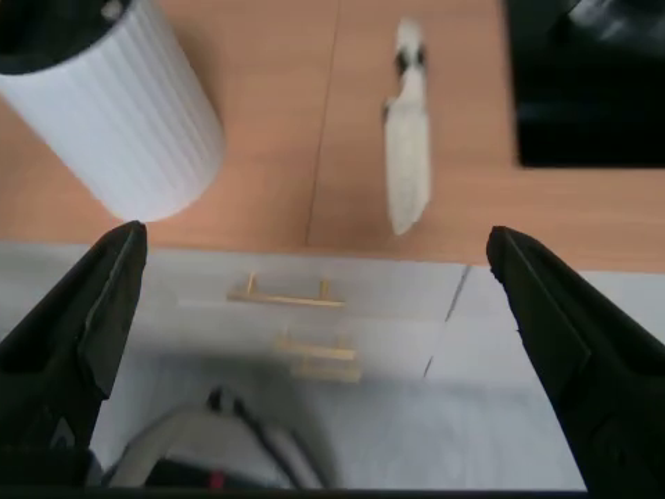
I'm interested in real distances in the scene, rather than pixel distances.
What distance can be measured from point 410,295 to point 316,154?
0.638ft

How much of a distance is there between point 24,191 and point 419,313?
1.691ft

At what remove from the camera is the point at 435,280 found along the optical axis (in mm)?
480

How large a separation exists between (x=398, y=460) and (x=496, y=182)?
0.838 meters

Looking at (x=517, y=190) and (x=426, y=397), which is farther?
(x=426, y=397)

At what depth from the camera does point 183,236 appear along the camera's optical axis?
1.501ft

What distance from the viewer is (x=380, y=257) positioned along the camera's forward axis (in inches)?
17.06

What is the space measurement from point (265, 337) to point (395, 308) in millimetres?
323

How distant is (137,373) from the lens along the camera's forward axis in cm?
125.6

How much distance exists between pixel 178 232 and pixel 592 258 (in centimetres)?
39.0

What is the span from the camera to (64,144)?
0.335m

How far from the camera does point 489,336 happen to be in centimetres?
68.9

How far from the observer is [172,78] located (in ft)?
1.177

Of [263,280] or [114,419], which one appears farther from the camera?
[114,419]

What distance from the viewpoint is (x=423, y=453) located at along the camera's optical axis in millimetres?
1075

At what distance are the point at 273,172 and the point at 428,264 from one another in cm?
18.7

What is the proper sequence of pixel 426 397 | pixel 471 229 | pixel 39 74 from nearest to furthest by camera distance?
pixel 39 74
pixel 471 229
pixel 426 397

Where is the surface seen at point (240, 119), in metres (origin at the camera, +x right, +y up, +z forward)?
(-0.108, 0.151, 0.519)

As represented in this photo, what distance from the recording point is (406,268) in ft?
1.475

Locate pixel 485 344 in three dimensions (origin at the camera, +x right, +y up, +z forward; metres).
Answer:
(0.237, -0.149, 0.737)

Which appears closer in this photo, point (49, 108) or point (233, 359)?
point (49, 108)

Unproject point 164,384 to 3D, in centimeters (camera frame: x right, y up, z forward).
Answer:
(-47.7, -38.2, 123.6)

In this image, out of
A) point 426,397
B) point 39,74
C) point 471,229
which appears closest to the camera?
point 39,74
